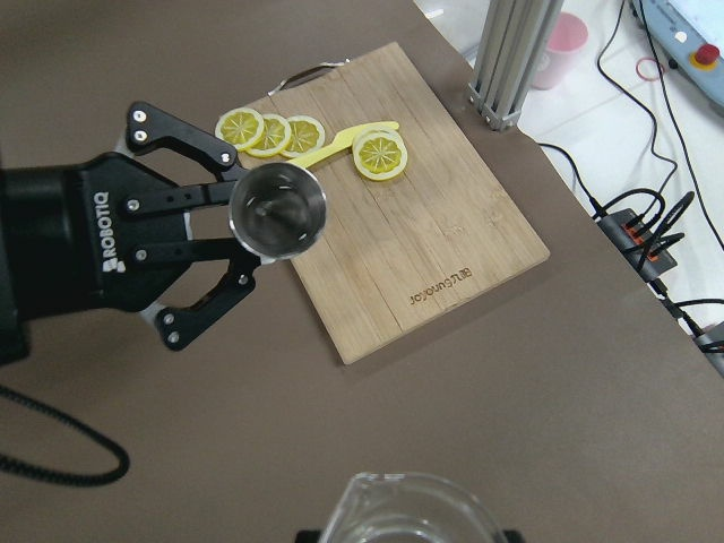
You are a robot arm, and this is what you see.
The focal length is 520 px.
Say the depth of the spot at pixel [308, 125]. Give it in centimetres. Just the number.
59.7

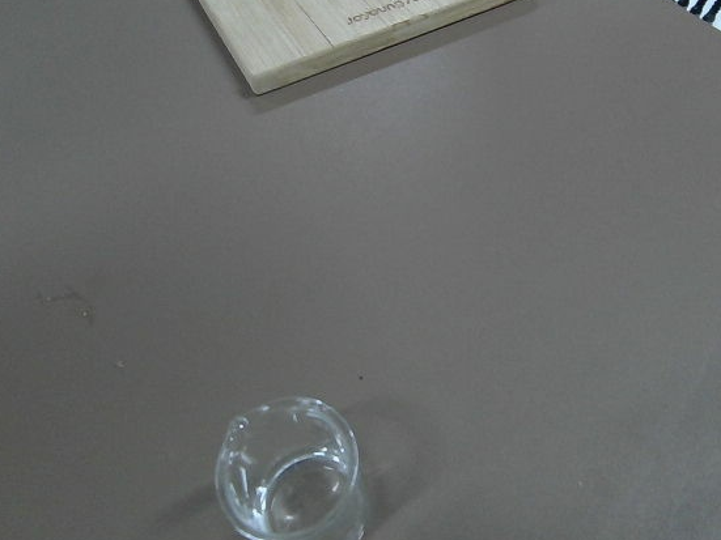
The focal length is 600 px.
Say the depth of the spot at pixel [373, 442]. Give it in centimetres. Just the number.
27.5

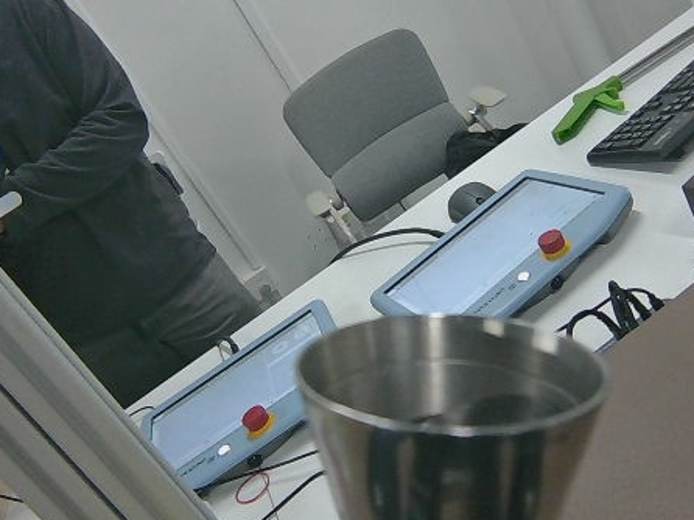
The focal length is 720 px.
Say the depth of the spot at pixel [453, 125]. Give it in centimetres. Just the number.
202.6

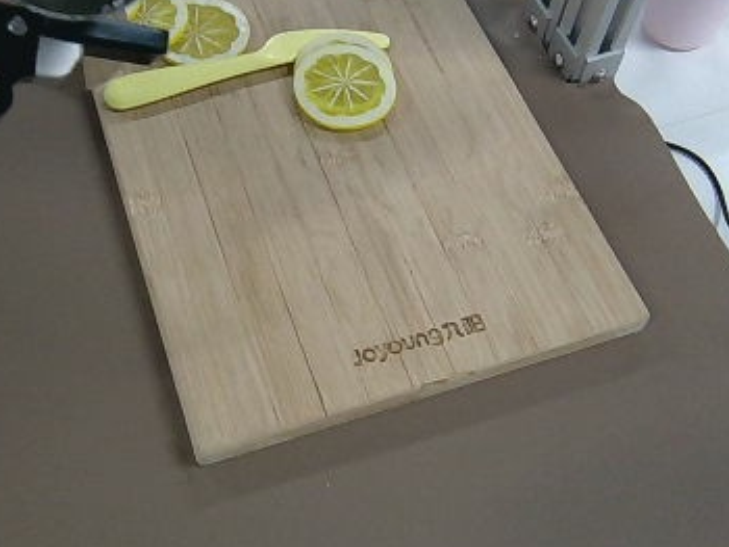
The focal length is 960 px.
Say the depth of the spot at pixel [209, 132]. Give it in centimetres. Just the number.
53.7

